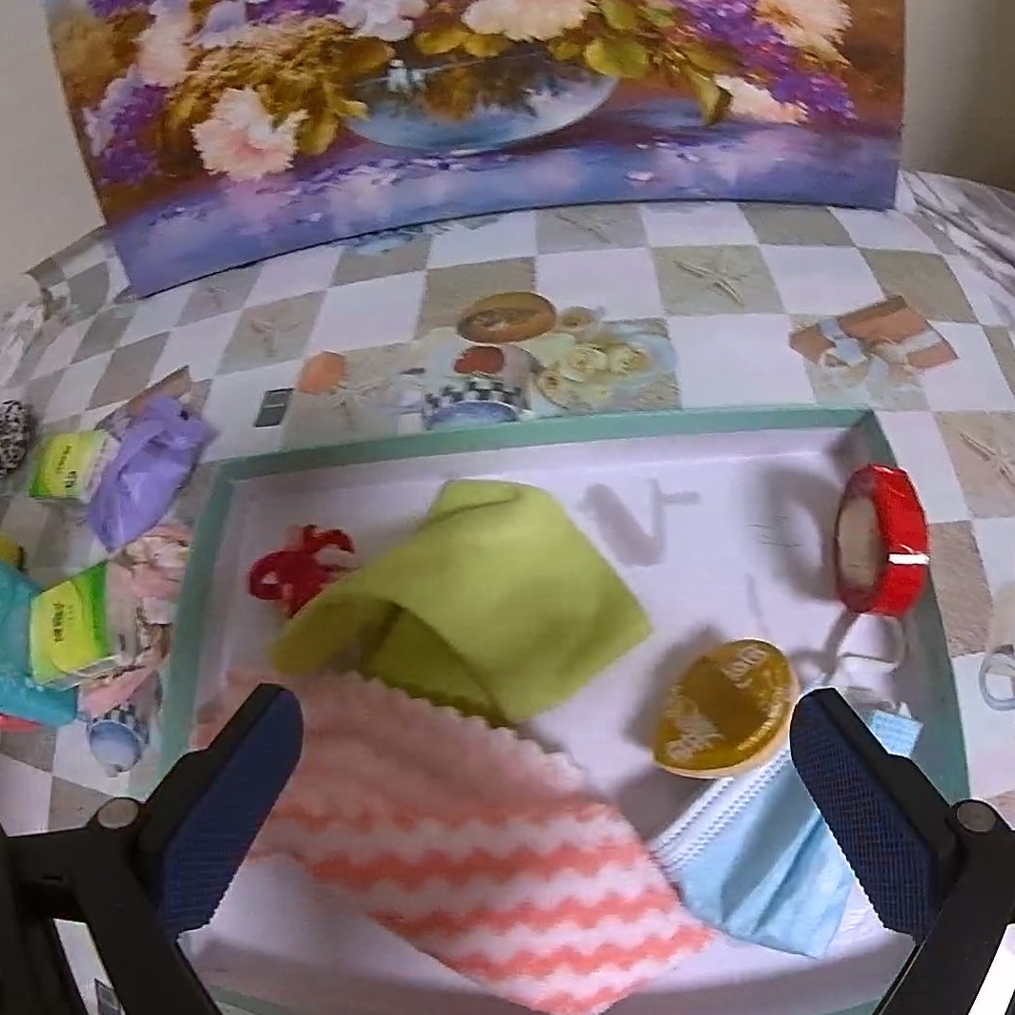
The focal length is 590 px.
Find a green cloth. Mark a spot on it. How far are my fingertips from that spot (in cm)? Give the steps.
Where the fingertips would meet: at (545, 678), depth ≈ 12.9 cm
Green cloth: at (495, 612), depth ≈ 19.6 cm
Ahead = object depth - fingertip depth = 19.6 - 12.9 = 6.7 cm
Right of the fingertips ≈ -1.6 cm
Down from the fingertips ≈ -0.4 cm
Total distance = sqrt(ahead^2 + right^2 + down^2) = sqrt(6.7^2 + (-1.6)^2 + (-0.4)^2) = 6.9 cm
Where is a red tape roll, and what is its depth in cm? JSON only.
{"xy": [888, 487], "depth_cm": 17.5}
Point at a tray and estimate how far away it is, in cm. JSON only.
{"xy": [750, 484], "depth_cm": 23.9}
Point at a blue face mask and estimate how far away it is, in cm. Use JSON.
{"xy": [756, 862], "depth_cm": 15.4}
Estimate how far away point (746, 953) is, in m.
0.15
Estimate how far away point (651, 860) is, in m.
0.16
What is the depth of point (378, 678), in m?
0.21
